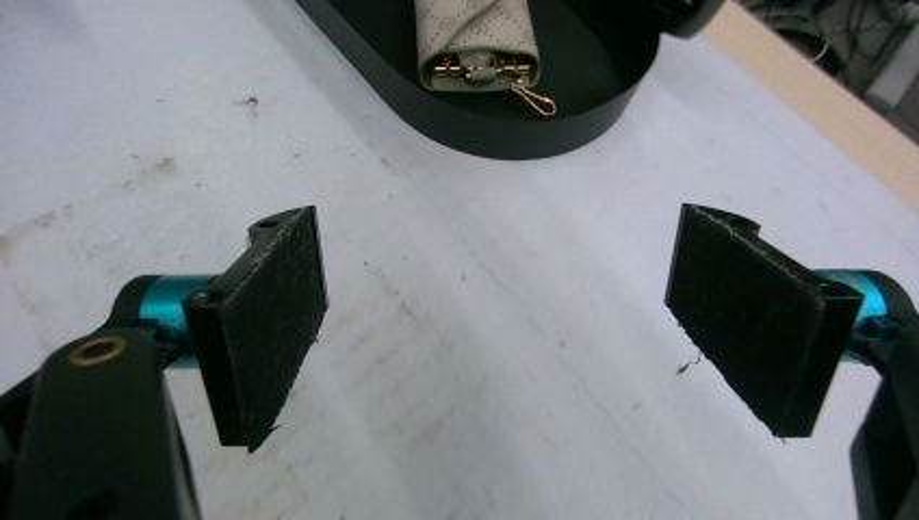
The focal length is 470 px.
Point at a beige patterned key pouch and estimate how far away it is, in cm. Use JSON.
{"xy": [477, 37], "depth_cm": 22.2}
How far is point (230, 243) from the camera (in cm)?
19.9
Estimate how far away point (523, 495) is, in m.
0.17
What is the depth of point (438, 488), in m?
0.17
